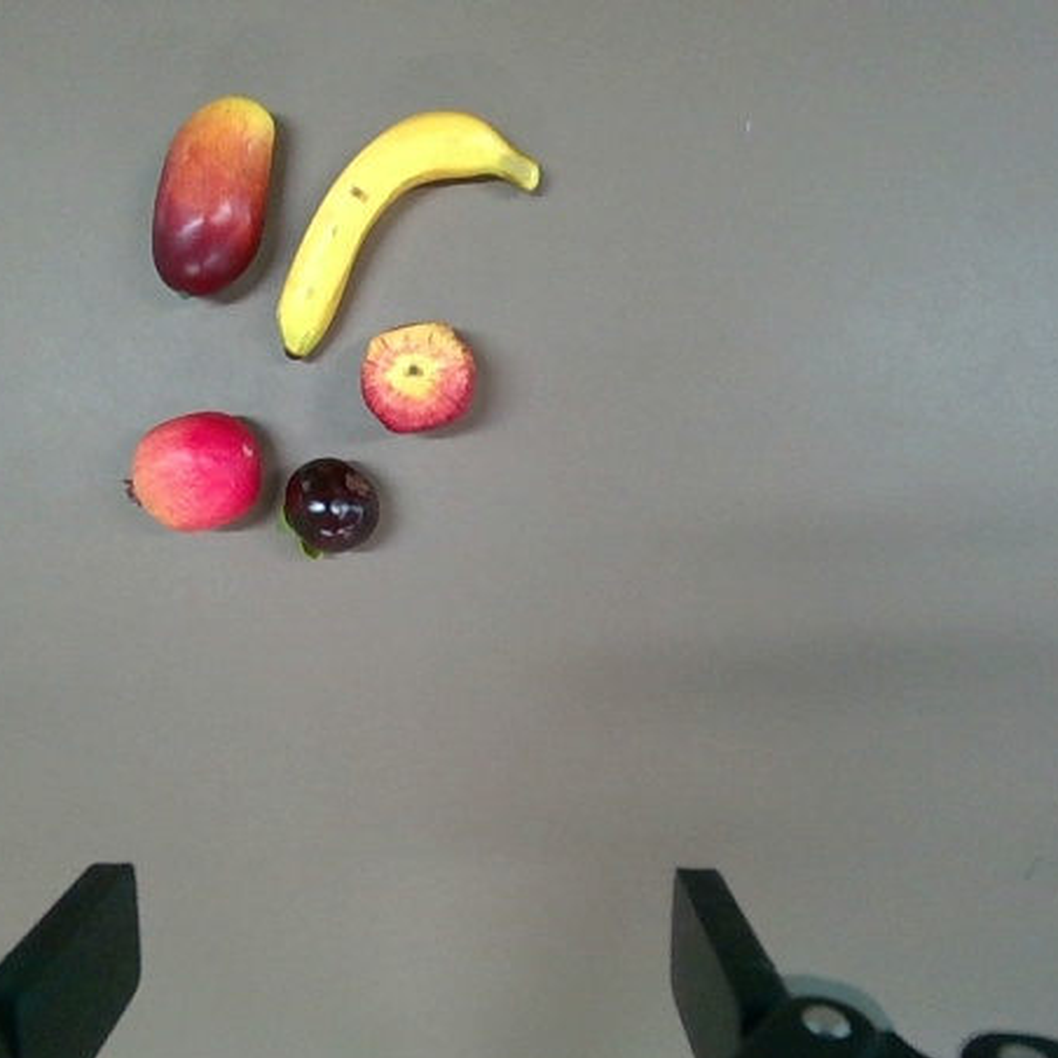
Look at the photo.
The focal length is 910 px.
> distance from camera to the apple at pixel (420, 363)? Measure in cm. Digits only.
53.2
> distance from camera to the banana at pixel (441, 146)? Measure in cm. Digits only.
54.1
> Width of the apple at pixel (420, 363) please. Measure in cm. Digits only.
6.6
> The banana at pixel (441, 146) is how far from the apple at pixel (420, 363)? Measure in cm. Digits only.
13.4
